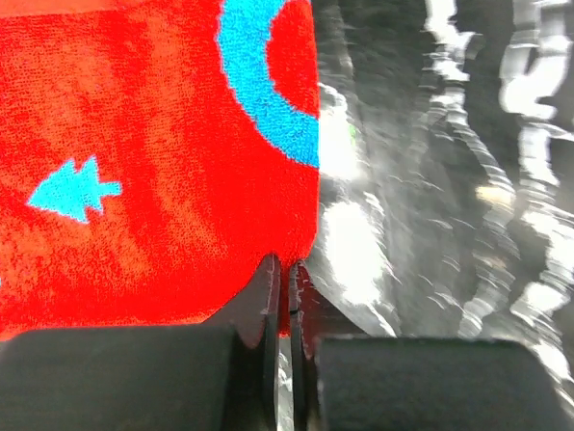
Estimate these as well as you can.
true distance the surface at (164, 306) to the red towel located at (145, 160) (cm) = 5.5
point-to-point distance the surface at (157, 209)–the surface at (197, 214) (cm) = 1.5
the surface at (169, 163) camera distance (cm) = 13.7
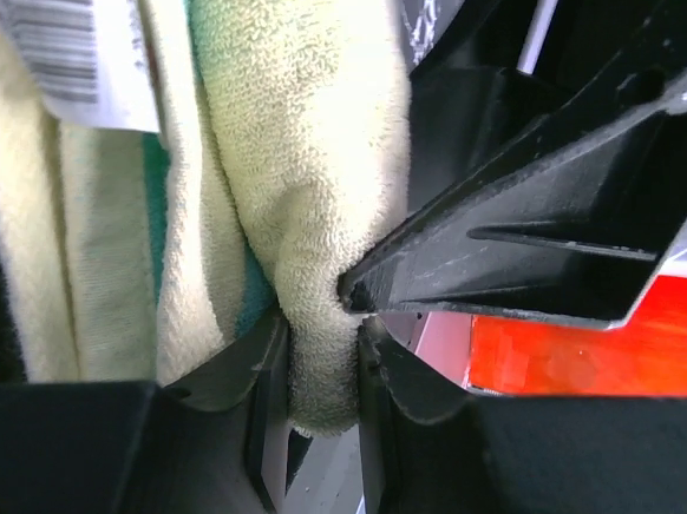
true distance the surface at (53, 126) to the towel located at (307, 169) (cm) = 5.3
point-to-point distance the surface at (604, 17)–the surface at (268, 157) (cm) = 9.7
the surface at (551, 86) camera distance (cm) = 13.3
